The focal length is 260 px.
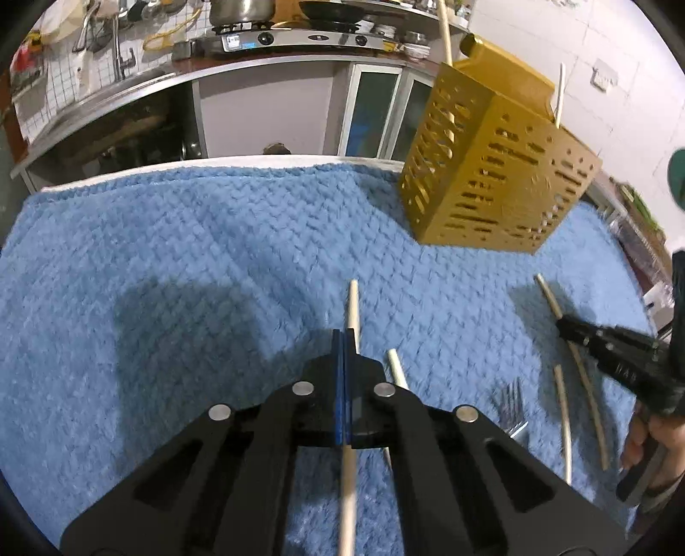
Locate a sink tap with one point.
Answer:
(117, 63)

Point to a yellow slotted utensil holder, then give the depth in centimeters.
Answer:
(492,170), 14.3 centimeters

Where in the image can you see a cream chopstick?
[354,308]

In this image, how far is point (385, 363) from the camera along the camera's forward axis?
0.142 metres

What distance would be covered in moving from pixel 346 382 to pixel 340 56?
1015 mm

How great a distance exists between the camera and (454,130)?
0.142m

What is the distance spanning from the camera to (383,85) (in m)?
0.947

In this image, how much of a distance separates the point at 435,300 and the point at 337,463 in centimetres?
12.0

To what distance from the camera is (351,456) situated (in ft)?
0.353

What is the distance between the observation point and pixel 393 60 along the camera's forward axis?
0.838 meters

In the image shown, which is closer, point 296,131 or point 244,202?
point 244,202

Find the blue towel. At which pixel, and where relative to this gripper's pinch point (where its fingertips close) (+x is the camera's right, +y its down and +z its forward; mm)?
[192, 256], offset (-101, -46, 28)

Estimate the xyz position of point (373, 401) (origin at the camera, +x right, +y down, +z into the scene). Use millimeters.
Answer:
(10, 41, 76)

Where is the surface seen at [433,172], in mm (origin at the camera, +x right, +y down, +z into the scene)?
(66, -72, 173)

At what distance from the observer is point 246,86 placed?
66.9cm

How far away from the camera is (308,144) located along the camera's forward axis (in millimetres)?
1059

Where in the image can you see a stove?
[291, 36]

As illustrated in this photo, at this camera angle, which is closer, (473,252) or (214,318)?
(214,318)

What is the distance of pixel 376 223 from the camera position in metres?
0.204

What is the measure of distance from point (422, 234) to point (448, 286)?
4.4 cm

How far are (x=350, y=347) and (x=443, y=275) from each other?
0.376ft

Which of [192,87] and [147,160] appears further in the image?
[147,160]
